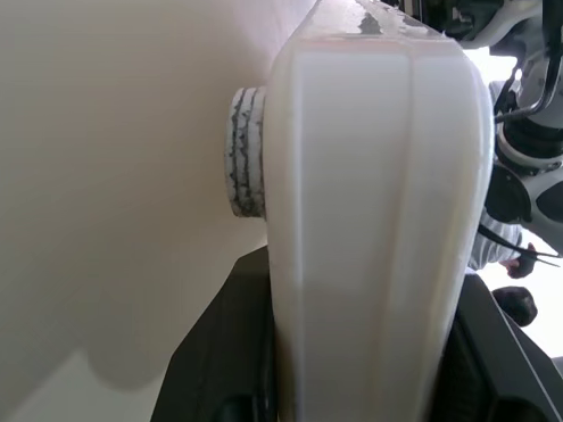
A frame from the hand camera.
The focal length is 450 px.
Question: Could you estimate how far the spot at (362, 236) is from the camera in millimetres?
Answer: about 55 mm

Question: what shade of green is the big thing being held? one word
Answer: White

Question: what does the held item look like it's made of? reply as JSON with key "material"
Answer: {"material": "plastic"}

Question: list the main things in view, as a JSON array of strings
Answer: ["white rounded rectangular object", "ridged round part on its side", "black gripper fingers", "pale flat surface", "robot arm parts", "black cables"]

